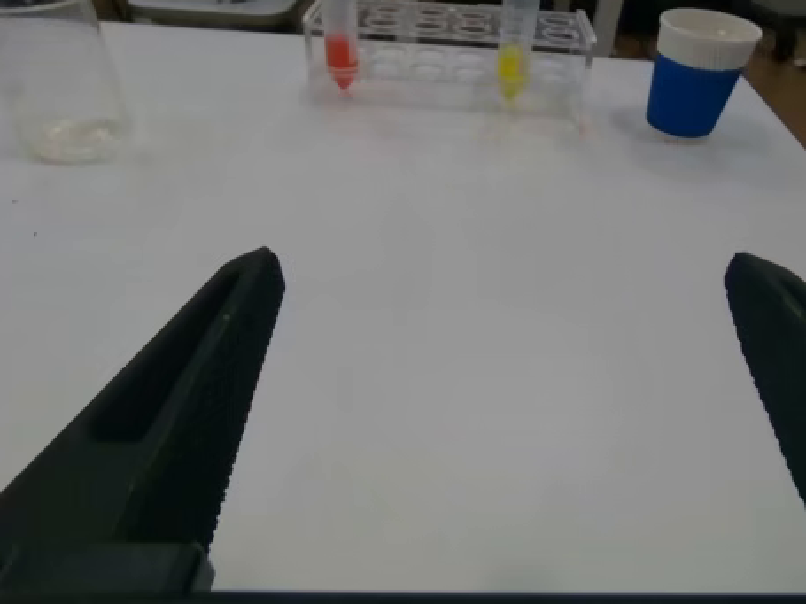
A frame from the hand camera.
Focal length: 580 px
Would a ruler show the blue-and-white paper cup as wider than 10 centimeters?
[a] No
[b] Yes
=> a
Give an estimate of the overall length of the blue-and-white paper cup.
[a] 10.4 centimeters
[b] 35.5 centimeters
[c] 19.2 centimeters
=> a
